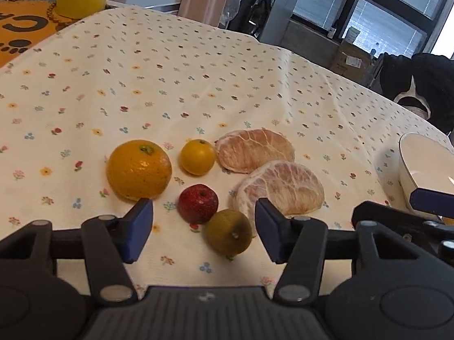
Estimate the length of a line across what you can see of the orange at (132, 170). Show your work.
Physical size ≈ 4.0 cm
Edges: (106, 173), (171, 166)
Size in the image = sqrt((171 - 106)^2 + (173 - 166)^2) = 65 px
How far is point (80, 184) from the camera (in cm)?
17.1
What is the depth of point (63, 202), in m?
0.17
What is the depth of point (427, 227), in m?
0.11
